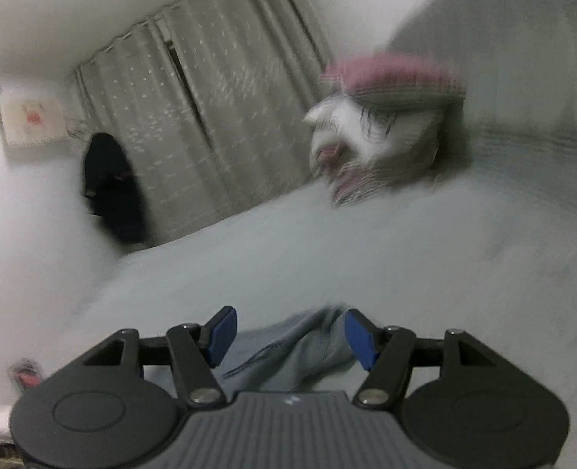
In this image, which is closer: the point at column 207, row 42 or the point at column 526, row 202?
Should be the point at column 526, row 202.
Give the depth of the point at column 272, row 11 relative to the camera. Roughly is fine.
The camera is 7 ft from the point at column 272, row 11.
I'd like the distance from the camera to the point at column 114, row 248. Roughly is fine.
8 ft, roughly.
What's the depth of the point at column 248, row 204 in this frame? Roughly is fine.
9 ft from the camera.
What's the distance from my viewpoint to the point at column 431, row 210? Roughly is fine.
Roughly 2 ft from the viewpoint.
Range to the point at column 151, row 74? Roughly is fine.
The point at column 151, row 74 sits about 7 ft away.
